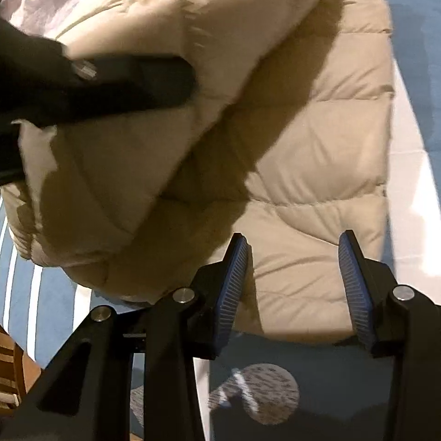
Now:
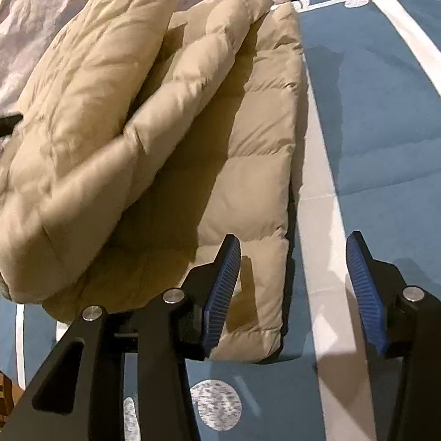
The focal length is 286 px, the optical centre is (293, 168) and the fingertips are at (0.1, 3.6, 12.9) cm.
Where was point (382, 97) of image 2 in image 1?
out of view
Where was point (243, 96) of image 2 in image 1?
[334, 36]
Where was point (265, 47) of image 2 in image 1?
out of view
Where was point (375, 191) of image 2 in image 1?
out of view
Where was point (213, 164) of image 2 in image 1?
[300, 107]
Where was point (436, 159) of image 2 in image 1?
out of view
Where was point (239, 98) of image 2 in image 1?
[327, 39]
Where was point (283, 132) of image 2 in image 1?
[384, 78]
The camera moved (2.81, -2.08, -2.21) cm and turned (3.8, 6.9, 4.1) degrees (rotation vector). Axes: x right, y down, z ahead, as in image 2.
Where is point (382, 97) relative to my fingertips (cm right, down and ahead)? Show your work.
Same point in image 1: out of view, so can't triangulate
Depth ≈ 21.5 cm
Right of the camera ≈ 7.1 cm
Down from the camera ≈ -5.6 cm
From the fingertips = (right, down, depth) − fingertips = (7.1, -5.6, 21.5) − (0.1, 3.6, 12.9) = (7.0, -9.2, 8.6) cm
Is that point where the fingertips would close? no
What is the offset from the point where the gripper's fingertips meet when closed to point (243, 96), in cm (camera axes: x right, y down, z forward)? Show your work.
Same point in image 1: (334, 36)
Lens distortion: too large to triangulate
Depth ≈ 16.8 cm
Right of the camera ≈ -3.0 cm
Down from the camera ≈ -4.4 cm
From the fingertips = (right, down, depth) − fingertips = (-3.0, -4.4, 16.8) − (0.1, 3.6, 12.9) = (-3.1, -8.0, 3.9) cm
Is that point where the fingertips would close? no
